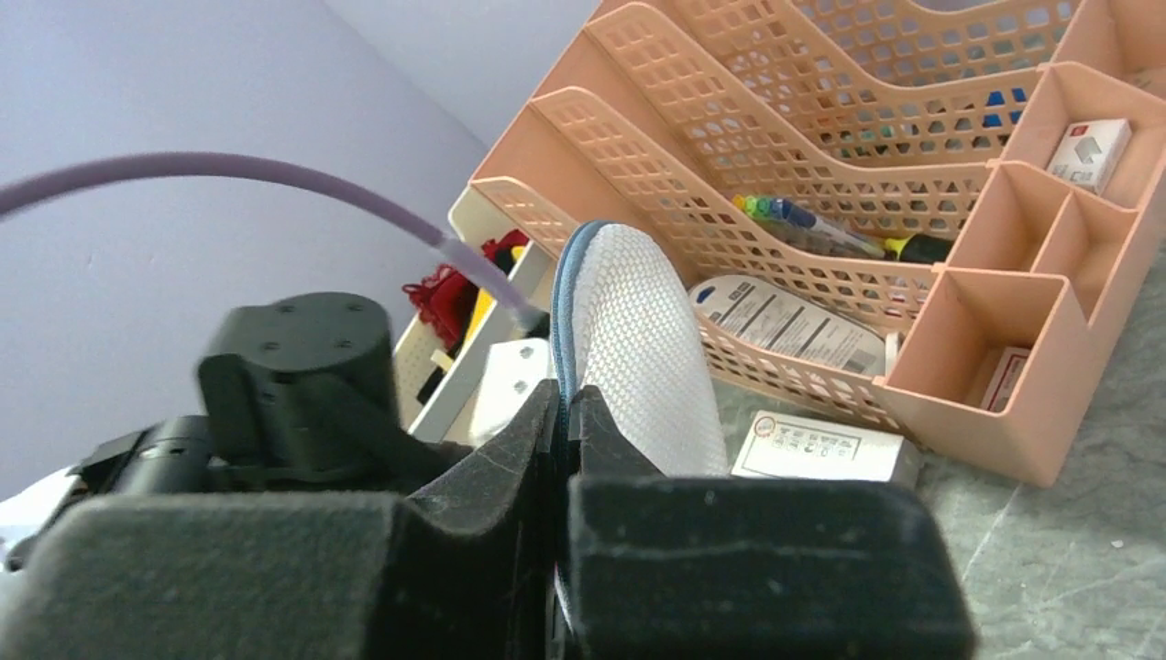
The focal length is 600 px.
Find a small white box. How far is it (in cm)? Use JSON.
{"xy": [1095, 140], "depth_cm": 37.6}
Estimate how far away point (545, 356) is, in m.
0.22
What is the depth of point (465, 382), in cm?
47.5
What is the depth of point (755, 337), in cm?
46.6
